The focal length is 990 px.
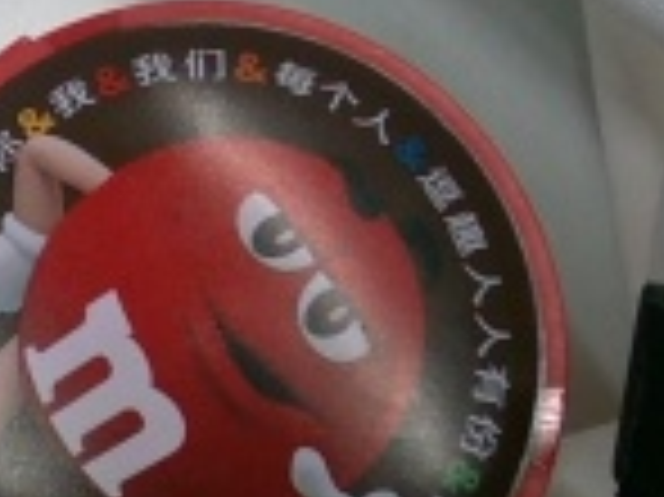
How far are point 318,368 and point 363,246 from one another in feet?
0.038

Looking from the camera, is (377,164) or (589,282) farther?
(589,282)

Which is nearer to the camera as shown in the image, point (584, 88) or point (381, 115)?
point (381, 115)

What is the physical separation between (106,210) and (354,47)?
2.8 centimetres

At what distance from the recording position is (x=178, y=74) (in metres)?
0.089

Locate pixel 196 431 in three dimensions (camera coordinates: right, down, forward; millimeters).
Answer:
(-11, 15, 81)

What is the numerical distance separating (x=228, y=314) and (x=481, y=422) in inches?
0.93

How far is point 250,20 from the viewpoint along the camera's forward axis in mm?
92

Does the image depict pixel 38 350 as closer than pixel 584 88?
Yes

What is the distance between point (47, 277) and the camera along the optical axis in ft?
0.269

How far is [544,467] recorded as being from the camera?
0.089 meters

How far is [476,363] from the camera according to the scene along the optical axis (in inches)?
3.48

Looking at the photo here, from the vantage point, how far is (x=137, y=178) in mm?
85

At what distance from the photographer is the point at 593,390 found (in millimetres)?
166

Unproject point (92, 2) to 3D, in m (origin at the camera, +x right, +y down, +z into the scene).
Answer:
(-0.042, -0.043, 0.167)

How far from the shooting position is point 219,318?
0.274ft

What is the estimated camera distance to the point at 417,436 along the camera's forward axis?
0.086 metres

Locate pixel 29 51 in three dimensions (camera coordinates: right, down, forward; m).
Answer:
(-0.028, -0.018, 0.088)

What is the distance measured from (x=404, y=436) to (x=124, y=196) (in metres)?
0.032

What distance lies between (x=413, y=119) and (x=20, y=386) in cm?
4.3

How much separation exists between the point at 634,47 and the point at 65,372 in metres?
0.113
